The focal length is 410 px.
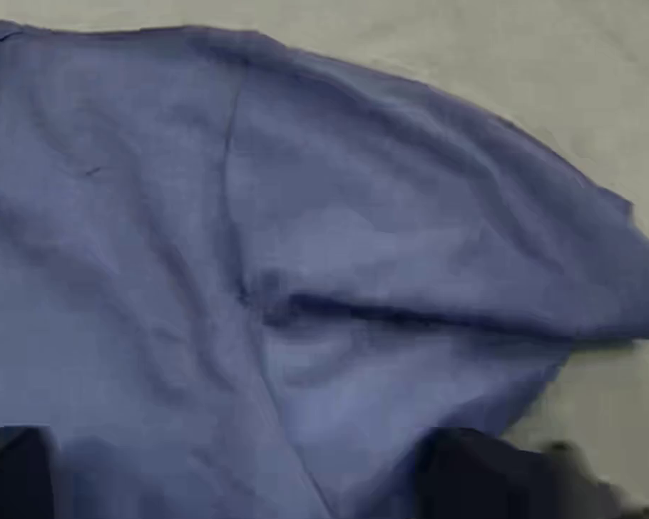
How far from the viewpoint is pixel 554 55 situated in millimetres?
246

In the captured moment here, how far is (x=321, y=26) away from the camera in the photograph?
21.3 cm

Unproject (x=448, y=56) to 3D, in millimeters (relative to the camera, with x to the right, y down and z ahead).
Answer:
(77, -116, 214)

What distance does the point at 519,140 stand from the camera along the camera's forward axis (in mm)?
144

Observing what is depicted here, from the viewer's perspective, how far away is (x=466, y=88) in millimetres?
199

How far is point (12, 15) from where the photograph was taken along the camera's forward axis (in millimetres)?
206

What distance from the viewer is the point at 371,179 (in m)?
0.13

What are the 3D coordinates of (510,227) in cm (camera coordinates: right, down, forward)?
(6.5, -1.1, 13.4)

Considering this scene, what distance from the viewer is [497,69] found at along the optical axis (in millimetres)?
217

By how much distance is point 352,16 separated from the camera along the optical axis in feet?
0.74

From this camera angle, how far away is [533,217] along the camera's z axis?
0.14 metres

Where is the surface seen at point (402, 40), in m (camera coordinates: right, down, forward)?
(0.051, -0.126, 0.216)
